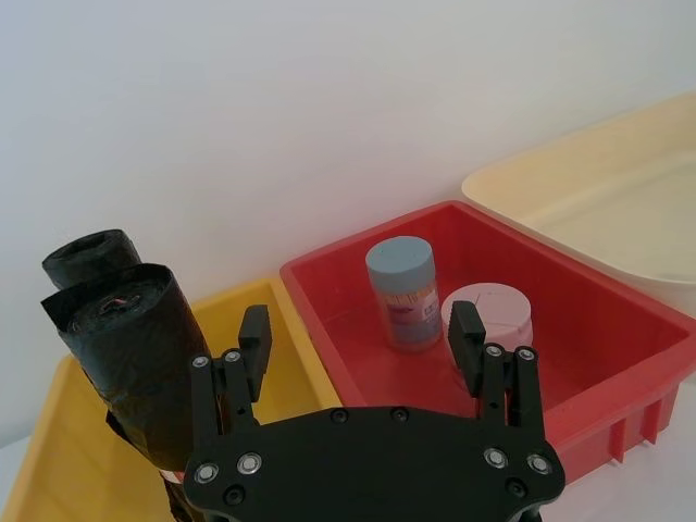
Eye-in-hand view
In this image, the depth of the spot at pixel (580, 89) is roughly 46 centimeters.
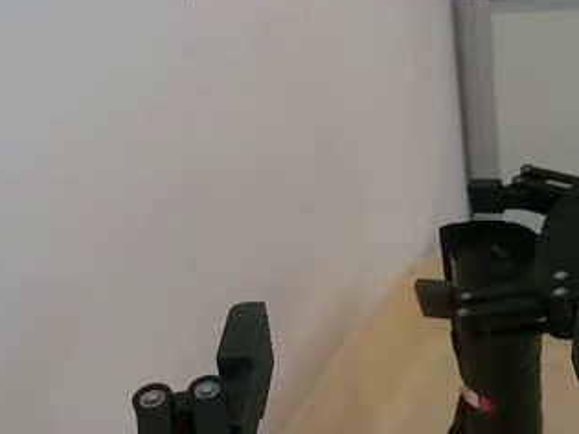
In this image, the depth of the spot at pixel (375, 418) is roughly 51 centimeters.
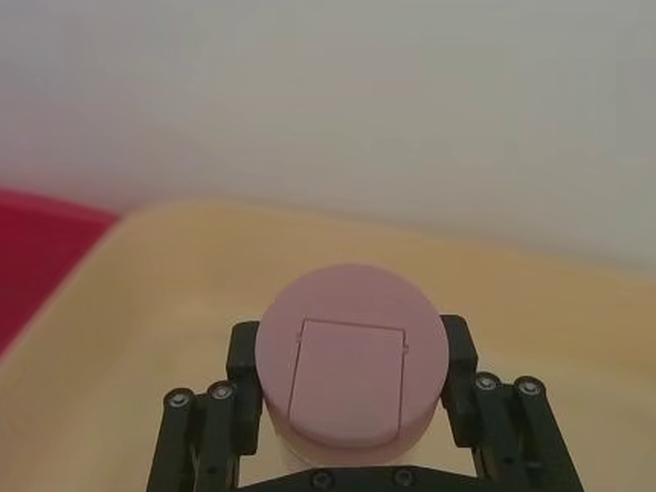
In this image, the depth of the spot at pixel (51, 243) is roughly 34 centimeters.
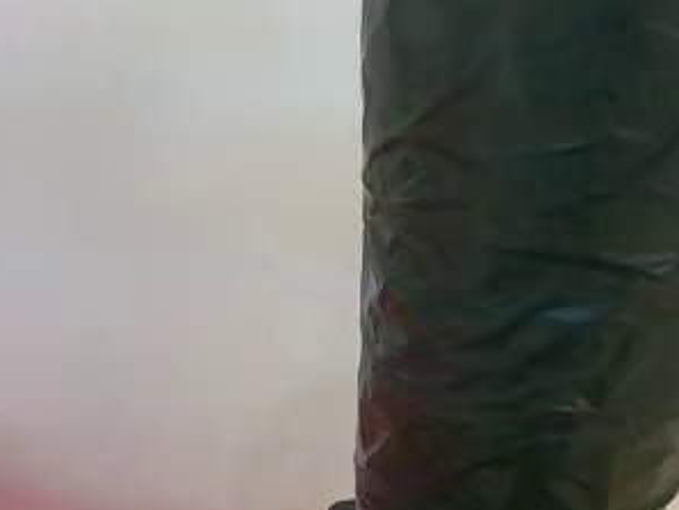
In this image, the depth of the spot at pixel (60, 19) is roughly 24 centimeters.
